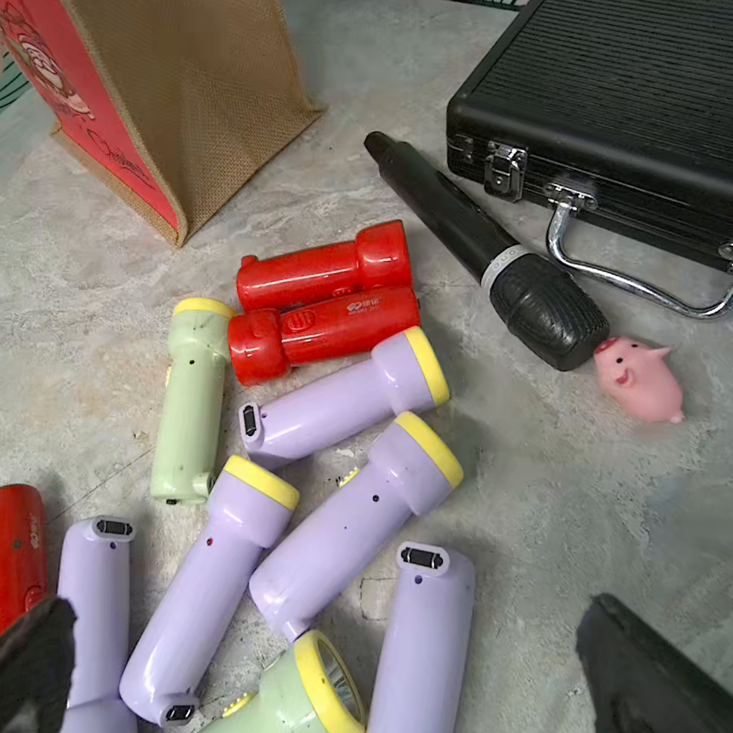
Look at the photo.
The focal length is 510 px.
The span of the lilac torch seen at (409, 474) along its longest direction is 0.12 meters.
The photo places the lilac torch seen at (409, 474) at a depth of 0.26 meters.
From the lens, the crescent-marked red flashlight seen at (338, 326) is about 0.33 meters away.
